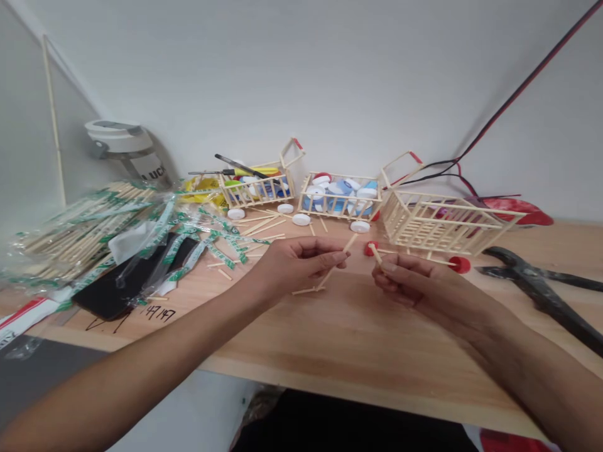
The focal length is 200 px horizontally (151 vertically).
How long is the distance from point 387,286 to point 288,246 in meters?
0.12

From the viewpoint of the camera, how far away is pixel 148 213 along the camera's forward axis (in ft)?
1.11

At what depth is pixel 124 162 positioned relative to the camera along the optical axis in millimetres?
359

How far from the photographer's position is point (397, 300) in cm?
23.3

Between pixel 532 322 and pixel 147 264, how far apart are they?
529 mm

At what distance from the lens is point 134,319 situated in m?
0.24

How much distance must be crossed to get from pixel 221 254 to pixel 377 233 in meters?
0.28

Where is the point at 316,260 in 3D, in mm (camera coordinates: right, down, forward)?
(15, 50, 219)

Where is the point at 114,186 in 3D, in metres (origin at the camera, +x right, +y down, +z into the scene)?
(-0.333, -0.094, 0.332)

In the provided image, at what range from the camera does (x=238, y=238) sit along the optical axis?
332 mm

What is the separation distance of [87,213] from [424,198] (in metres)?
0.54

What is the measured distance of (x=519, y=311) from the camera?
28.1cm

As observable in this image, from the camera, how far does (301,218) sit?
0.35 meters

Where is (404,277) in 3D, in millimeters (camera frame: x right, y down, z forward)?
(104, 69, 210)

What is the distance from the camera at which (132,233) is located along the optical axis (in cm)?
28.6

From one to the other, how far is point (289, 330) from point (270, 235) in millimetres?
189

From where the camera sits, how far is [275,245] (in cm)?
22.8
